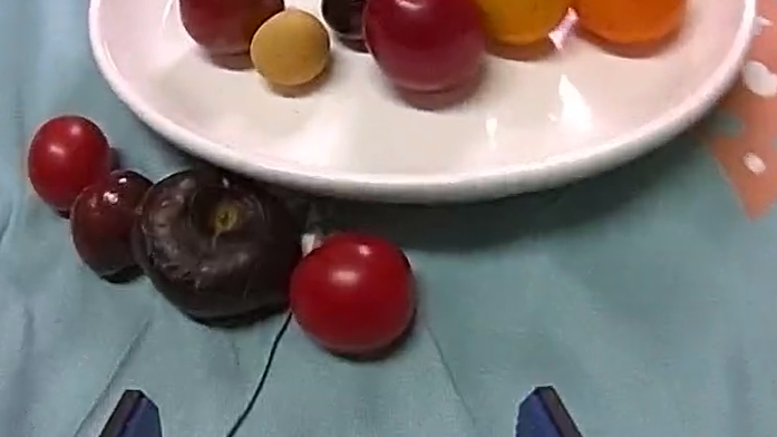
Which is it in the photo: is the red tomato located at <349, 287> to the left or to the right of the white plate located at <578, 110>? left
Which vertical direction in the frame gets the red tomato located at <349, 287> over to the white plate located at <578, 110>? up
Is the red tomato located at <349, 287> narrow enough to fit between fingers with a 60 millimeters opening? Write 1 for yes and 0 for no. 1
